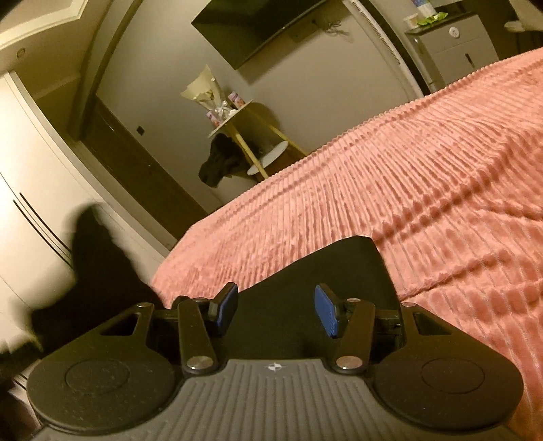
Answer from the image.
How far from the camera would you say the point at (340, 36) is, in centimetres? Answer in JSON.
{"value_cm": 125.3}
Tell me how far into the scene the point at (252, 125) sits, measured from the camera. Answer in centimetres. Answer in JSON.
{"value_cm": 185.2}
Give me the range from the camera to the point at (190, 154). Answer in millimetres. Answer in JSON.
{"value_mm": 2314}
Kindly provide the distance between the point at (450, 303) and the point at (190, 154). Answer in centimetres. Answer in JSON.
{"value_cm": 250.2}
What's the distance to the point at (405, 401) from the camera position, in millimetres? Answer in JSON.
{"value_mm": 40}
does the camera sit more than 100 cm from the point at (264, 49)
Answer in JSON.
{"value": true}
